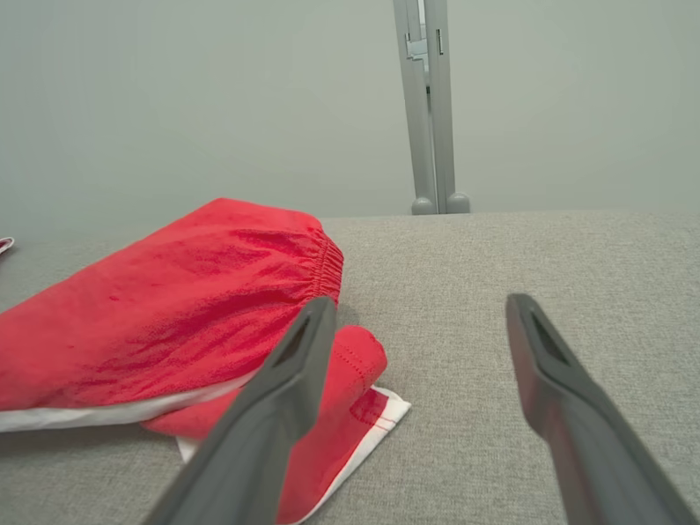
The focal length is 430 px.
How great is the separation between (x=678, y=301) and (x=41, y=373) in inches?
14.12

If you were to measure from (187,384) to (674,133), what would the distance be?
70.4cm

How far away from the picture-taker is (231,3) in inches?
25.63

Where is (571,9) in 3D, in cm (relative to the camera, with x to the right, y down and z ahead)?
(29.2, -33.7, 54.7)

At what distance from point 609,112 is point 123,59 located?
75.0 centimetres

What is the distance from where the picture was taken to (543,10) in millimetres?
557

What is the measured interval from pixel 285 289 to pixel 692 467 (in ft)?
0.678

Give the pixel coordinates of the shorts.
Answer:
[131,329]

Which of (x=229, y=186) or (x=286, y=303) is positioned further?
(x=229, y=186)

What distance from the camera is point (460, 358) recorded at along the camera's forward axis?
245 millimetres

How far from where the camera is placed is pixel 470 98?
641mm

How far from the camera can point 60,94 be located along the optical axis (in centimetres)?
78.4

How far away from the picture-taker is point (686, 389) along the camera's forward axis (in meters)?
0.200

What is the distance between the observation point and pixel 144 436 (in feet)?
0.818

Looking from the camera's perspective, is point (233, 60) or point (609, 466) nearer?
point (609, 466)

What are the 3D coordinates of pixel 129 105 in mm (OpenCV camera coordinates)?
(-362, -260, 768)

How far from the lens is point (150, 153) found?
80.9 cm

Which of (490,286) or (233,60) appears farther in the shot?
(233,60)
